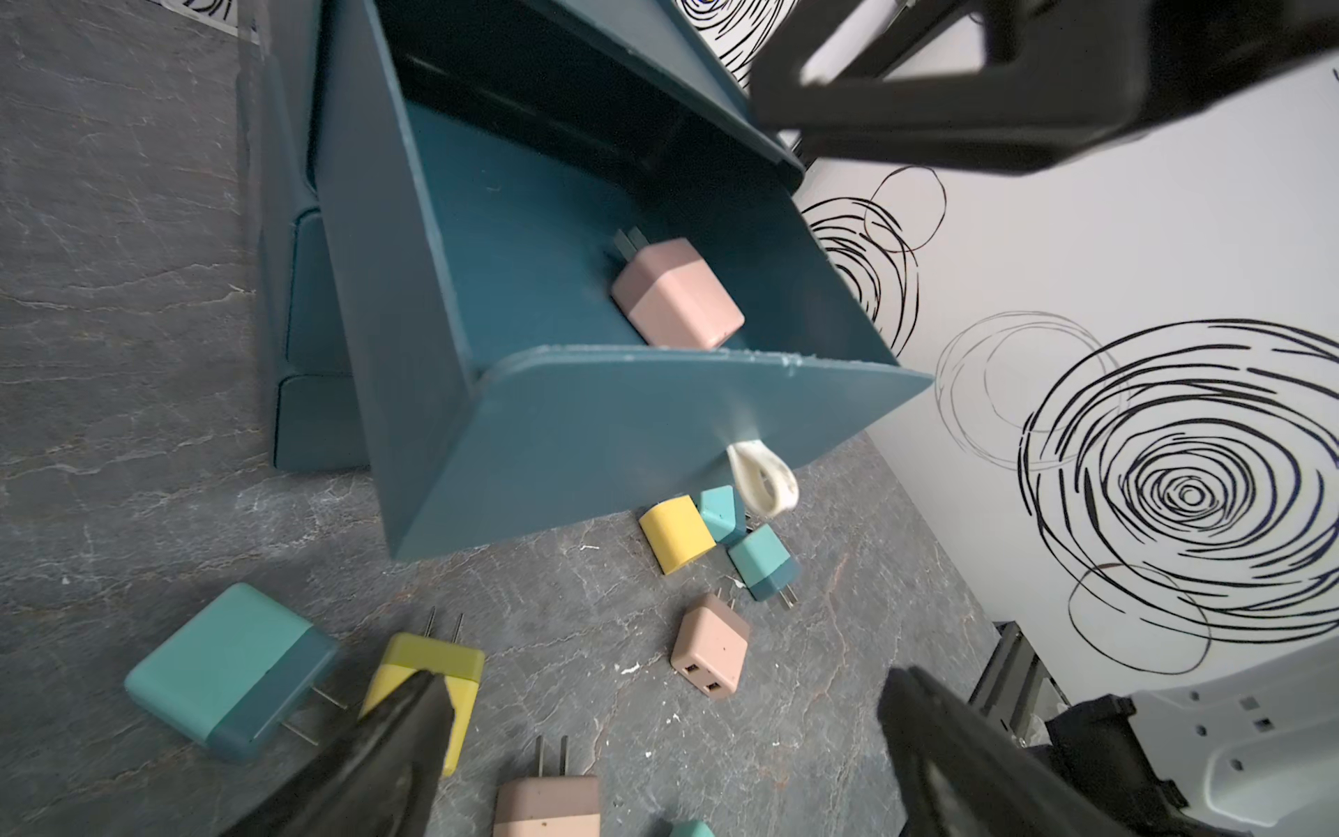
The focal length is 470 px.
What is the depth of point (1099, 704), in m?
0.340
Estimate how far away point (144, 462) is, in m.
0.202
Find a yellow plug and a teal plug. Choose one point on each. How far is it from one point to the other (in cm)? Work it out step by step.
Yellow plug: at (434, 656), depth ≈ 20.4 cm
Teal plug: at (225, 674), depth ≈ 16.4 cm
Offset across the image ≈ 5.5 cm
Depth offset = 20.4 - 16.4 = 4.0 cm
Straight-line distance = √(offset across the image² + depth offset²) = √(5.5² + 4.0²) = 6.8 cm
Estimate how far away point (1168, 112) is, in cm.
10.2
